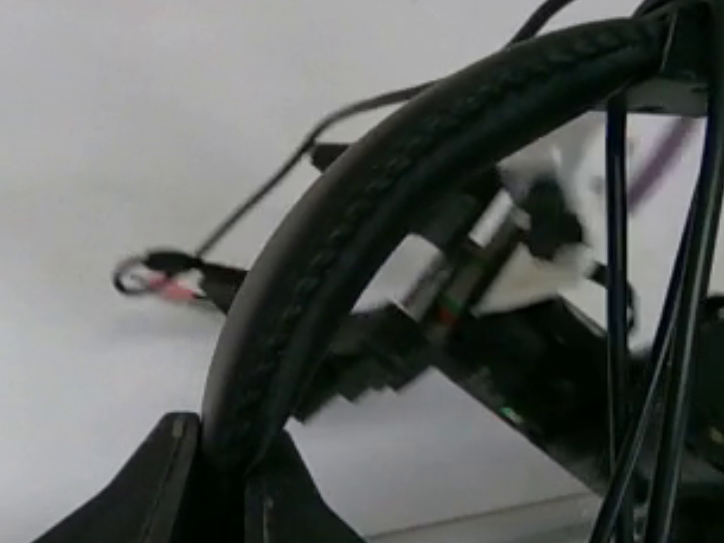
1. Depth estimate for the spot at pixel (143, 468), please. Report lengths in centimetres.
roughly 11.2 cm
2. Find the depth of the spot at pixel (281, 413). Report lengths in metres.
roughly 0.118 m
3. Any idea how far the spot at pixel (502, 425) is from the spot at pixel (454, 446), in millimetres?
roughly 38 mm
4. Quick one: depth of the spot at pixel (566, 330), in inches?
roughly 15.0 in
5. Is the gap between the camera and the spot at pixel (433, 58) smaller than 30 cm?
no
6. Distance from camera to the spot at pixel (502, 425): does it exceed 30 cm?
yes
